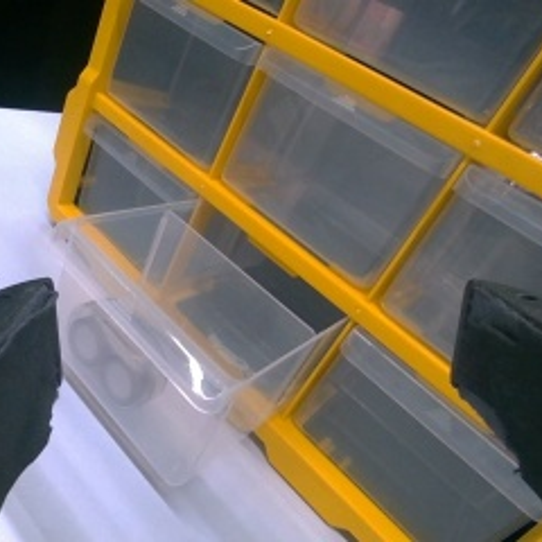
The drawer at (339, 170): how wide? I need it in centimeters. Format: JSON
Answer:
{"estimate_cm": 8}
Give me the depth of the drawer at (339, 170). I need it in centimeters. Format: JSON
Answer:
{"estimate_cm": 25}
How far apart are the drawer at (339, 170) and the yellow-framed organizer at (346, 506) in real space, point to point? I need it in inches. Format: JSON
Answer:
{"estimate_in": 7}
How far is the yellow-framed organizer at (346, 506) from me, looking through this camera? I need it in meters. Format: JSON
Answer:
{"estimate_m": 0.27}
